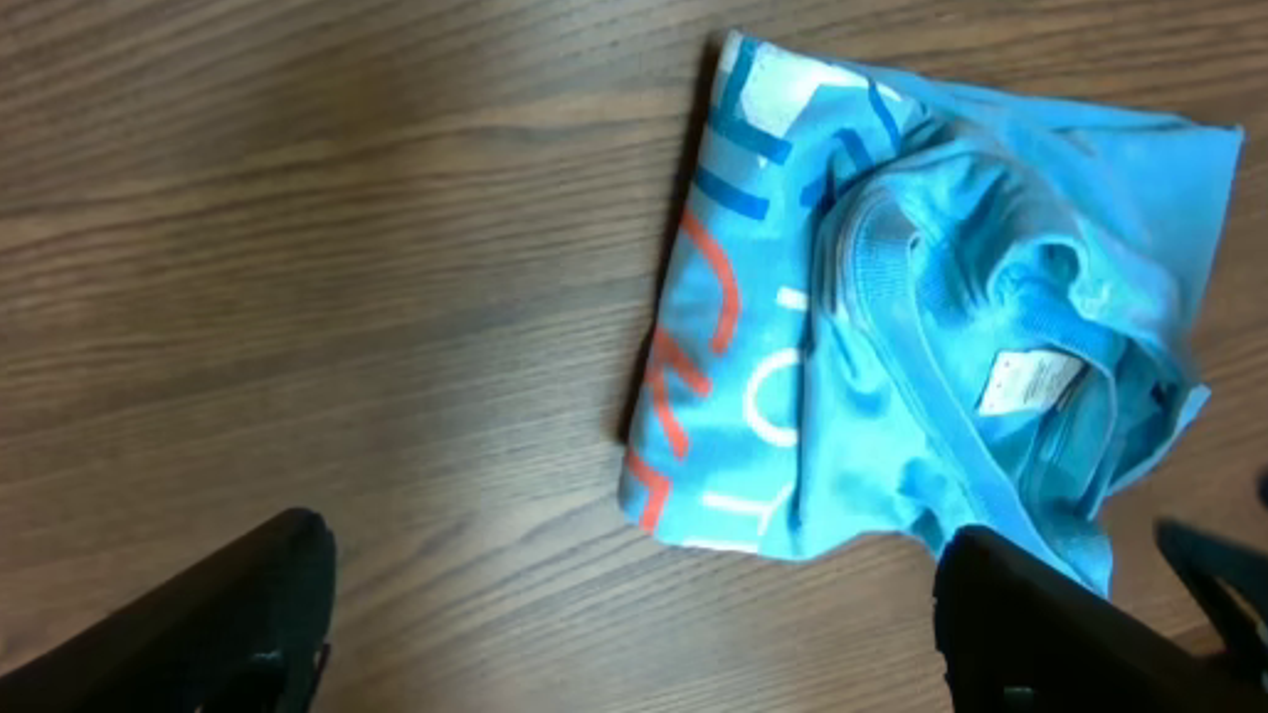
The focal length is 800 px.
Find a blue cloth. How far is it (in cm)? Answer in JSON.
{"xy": [921, 378], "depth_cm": 28.4}
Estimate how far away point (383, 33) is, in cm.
27.1
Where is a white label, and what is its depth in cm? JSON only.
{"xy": [1029, 376], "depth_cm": 30.5}
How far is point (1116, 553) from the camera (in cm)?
40.6
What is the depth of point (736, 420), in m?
0.290
